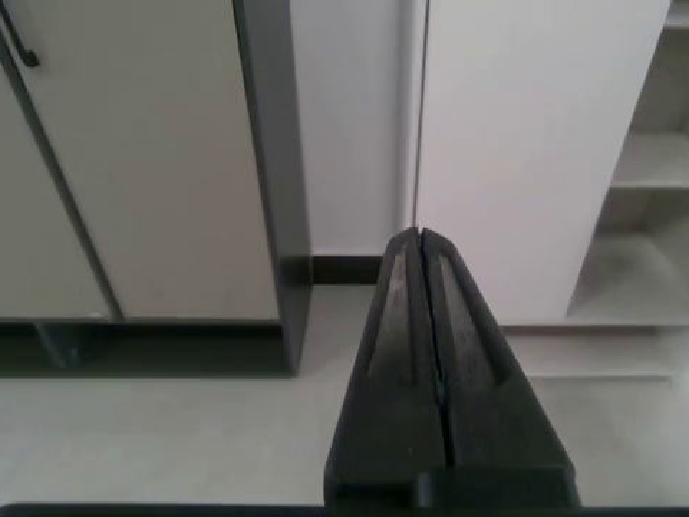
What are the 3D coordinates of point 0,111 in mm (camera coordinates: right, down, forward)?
(-371, -159, 538)

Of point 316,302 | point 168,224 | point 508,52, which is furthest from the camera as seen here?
point 316,302

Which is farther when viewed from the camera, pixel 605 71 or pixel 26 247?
pixel 26 247

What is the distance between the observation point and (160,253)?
641 millimetres

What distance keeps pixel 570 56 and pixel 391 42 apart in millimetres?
315

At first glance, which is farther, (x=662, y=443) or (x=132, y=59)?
(x=662, y=443)

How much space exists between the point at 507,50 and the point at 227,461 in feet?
2.113

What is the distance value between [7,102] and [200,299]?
31.3 centimetres

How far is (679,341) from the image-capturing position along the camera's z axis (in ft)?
2.484

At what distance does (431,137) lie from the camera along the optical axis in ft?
1.720

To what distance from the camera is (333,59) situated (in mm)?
732

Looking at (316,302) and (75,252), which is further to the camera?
(316,302)

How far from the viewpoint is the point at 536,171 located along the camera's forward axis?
541 mm

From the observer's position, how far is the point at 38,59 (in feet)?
1.644

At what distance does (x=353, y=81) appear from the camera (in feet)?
2.447

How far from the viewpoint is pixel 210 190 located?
0.578m

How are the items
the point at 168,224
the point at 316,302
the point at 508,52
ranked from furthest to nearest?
the point at 316,302 → the point at 168,224 → the point at 508,52

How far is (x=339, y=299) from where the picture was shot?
938 mm

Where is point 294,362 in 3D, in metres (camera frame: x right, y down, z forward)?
(-0.080, 0.167, 0.763)

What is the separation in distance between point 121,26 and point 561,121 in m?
0.462

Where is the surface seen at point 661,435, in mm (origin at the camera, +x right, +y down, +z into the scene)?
(488, 275, 686)

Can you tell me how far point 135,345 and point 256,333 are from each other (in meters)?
0.205
